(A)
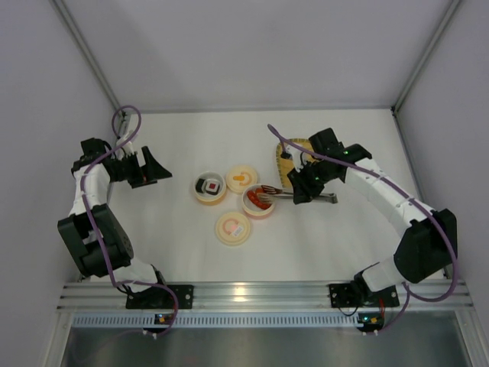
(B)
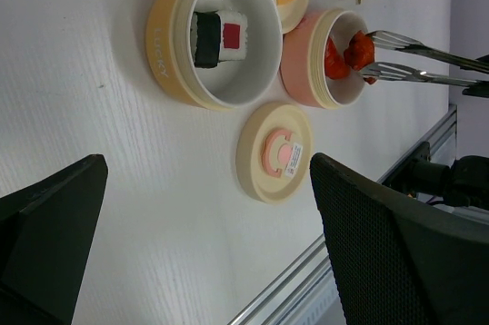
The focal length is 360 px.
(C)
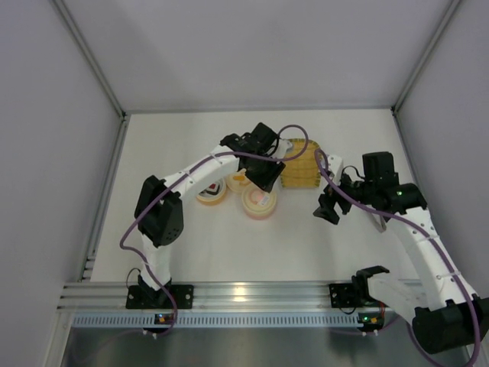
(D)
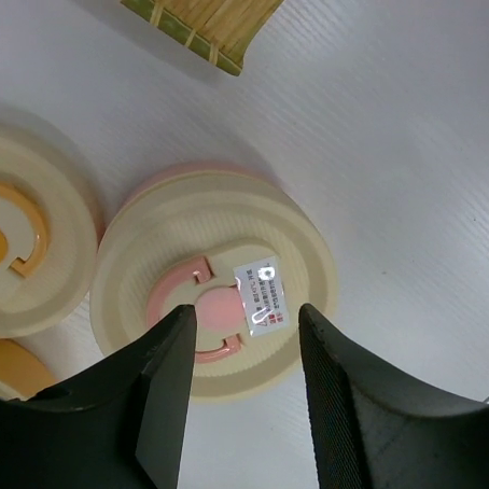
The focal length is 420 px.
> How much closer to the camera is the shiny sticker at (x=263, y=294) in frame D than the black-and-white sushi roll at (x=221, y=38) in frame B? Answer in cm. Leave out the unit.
10
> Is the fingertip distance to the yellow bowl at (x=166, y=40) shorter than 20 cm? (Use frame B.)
yes
